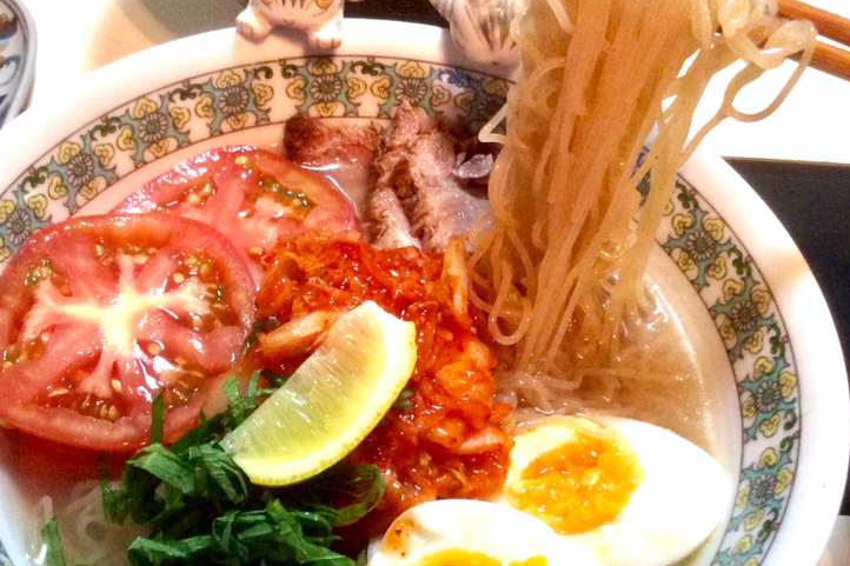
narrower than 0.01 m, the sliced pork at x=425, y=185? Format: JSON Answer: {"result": false}
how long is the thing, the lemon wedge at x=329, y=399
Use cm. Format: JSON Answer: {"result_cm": 4.3}
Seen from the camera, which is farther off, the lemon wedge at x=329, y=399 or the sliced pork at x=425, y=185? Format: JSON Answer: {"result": "sliced pork"}
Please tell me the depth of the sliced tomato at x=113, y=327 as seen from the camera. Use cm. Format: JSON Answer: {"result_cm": 23.9}
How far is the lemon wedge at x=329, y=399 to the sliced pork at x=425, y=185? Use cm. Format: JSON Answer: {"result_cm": 9.1}
